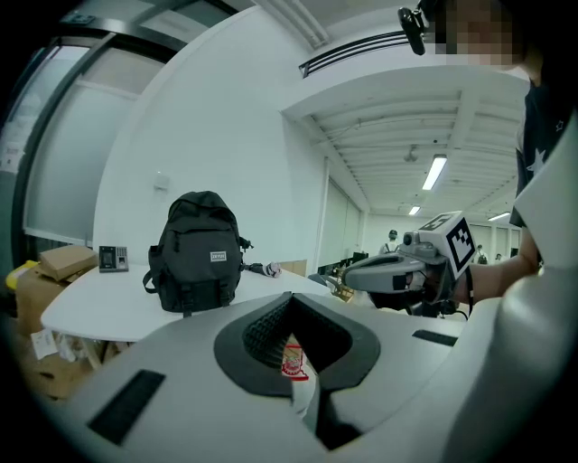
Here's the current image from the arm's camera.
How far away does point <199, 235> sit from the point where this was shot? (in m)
That's 0.381 m.
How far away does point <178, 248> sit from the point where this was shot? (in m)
That's 0.319 m.
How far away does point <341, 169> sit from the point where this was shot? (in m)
That's 2.529 m.
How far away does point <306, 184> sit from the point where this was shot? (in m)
That's 1.795 m.
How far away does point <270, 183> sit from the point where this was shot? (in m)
That's 1.309 m.
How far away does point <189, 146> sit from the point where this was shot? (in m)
That's 0.701 m.
